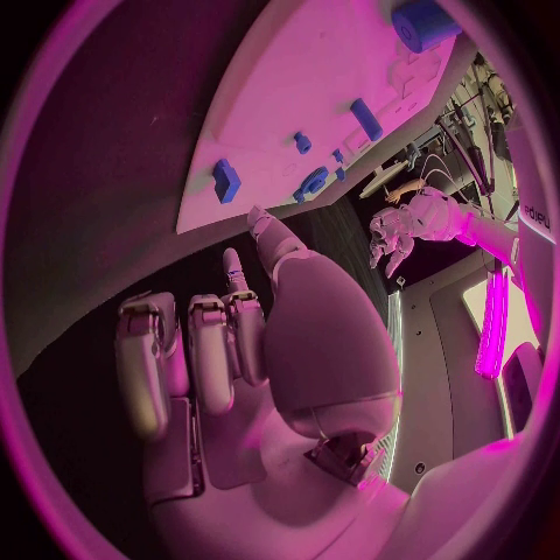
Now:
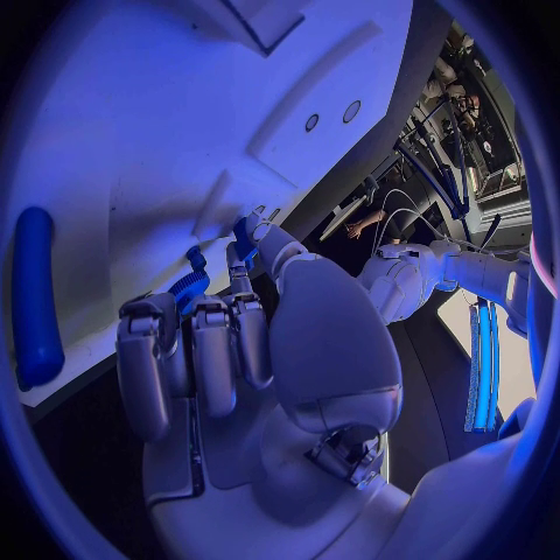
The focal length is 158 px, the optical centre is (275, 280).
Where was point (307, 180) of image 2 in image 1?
[384, 133]
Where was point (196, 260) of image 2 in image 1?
[340, 155]
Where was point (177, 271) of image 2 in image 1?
[324, 159]
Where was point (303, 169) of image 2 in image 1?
[386, 127]
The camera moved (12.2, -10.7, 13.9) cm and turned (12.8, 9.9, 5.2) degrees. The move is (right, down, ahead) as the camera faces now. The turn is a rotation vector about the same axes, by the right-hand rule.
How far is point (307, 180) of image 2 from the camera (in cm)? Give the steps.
In image 1: (384, 133)
Lens distortion: too large to triangulate
Estimated depth ≈ 17.1 cm
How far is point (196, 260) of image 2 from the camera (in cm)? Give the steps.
In image 1: (340, 155)
Lens distortion: too large to triangulate
Estimated depth ≈ 12.7 cm
